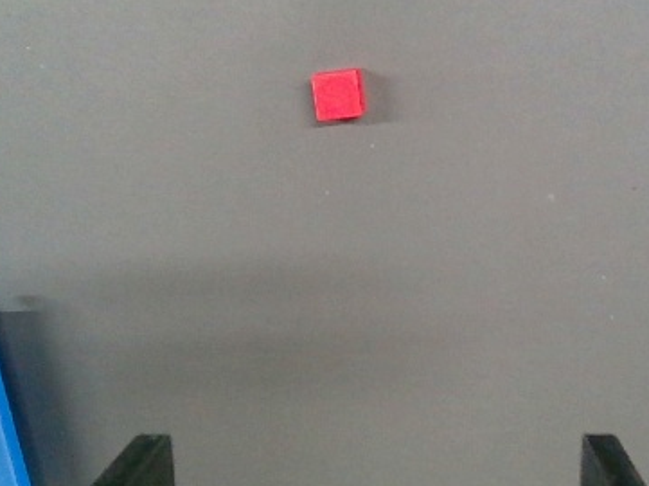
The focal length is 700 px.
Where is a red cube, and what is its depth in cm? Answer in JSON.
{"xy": [338, 90], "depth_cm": 54.0}
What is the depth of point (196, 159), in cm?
59.1
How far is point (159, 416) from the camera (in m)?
0.649
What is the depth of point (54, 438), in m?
0.657
